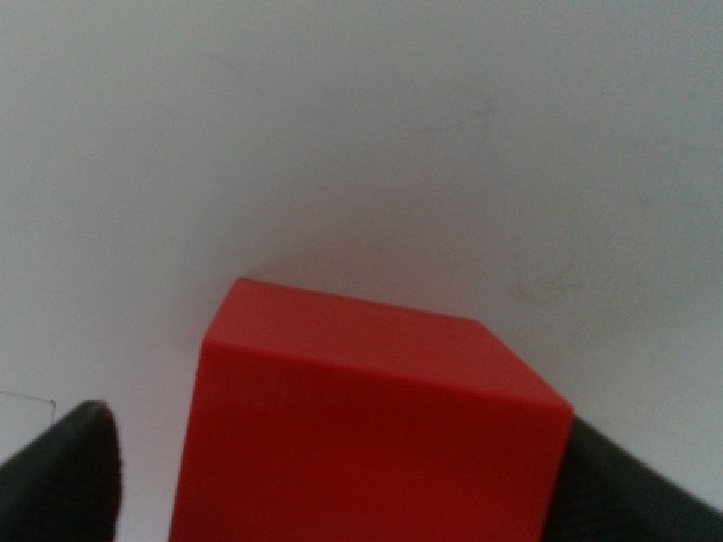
Input: Is the red cube at (361, 406) less than 0.05 m from where the fingers end? Answer in JSON.
Output: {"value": true}
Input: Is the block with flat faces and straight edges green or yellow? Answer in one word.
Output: Red
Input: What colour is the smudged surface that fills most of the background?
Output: Greyish white
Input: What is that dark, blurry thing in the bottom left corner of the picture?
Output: Probably a gripper finger
